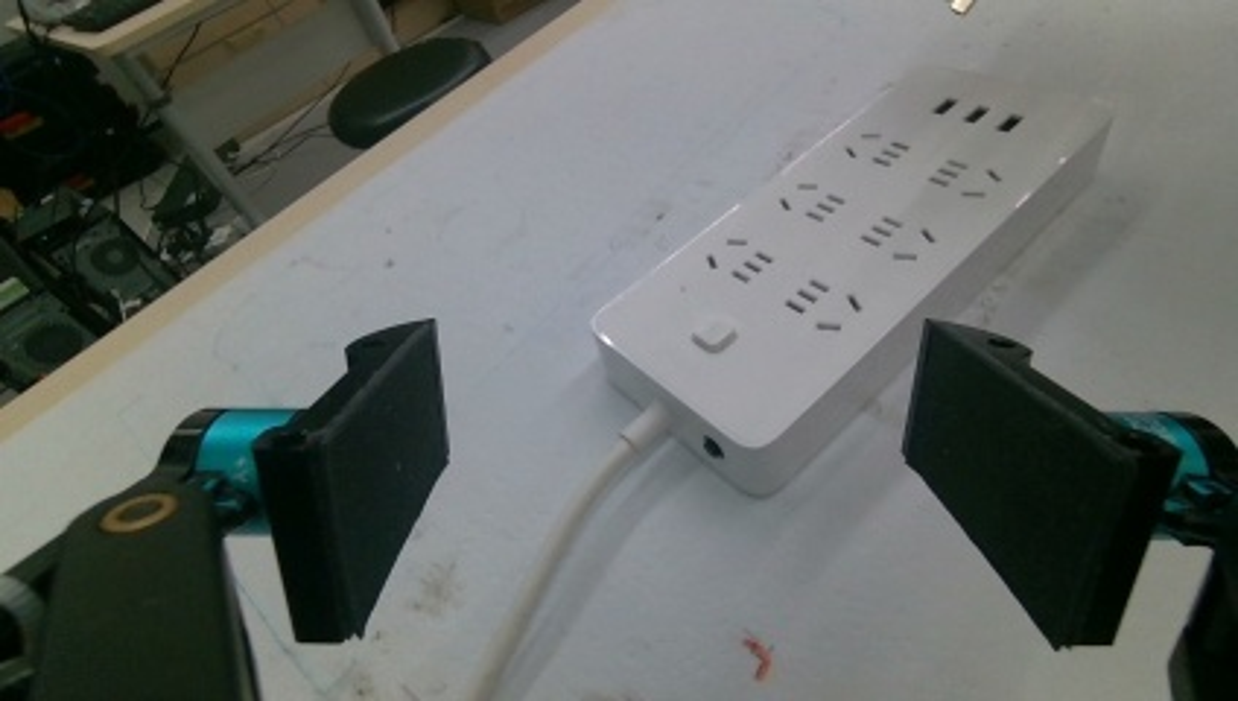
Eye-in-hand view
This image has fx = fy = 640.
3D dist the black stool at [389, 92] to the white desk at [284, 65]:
87 centimeters.
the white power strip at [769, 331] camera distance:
21 centimeters.
